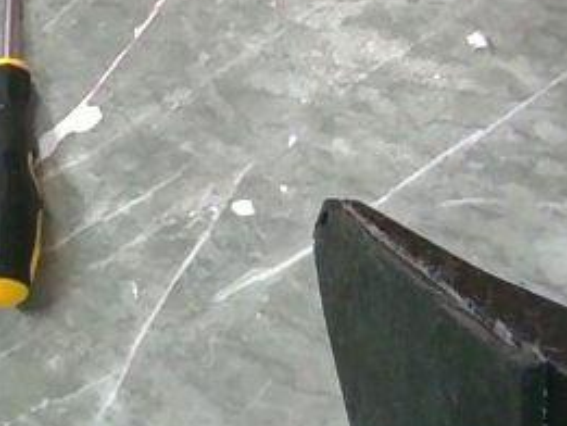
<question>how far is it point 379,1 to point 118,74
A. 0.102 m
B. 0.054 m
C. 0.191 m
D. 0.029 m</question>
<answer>A. 0.102 m</answer>
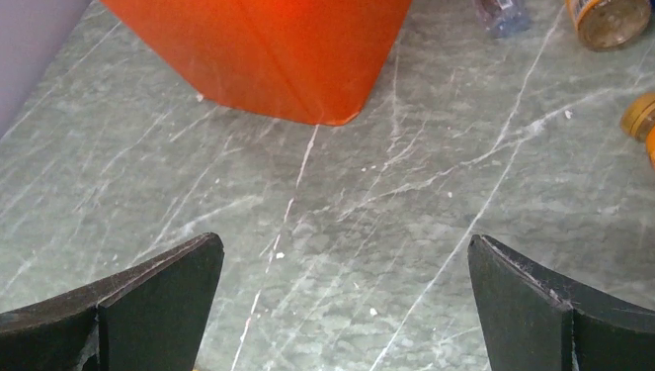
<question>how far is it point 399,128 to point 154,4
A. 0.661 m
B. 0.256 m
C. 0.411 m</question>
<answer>B. 0.256 m</answer>
